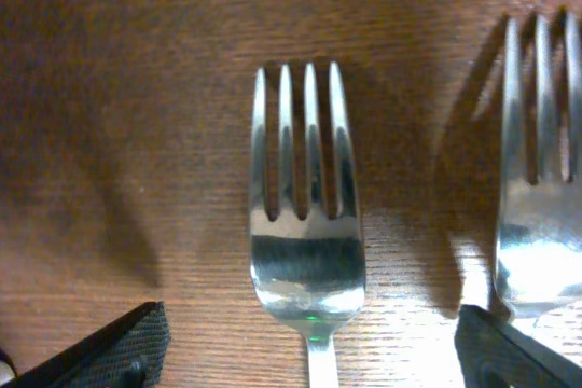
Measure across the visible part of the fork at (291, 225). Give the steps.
Actual span ≈ 2.5 cm
Edge pixels: (249, 227), (359, 224)
Span in pixels = √((359 − 249)² + (227 − 224)²) = 110 px
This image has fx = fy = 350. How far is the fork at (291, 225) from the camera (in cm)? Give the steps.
Distance = focal length × actual span / span in pixels = 350 × 2.5 / 110 = 8.0 cm
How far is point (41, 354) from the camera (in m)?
0.121
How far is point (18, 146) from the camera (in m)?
0.093
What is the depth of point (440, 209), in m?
0.089
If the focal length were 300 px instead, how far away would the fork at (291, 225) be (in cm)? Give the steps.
Distance = focal length × actual span / span in pixels = 300 × 2.5 / 110 = 6.8 cm
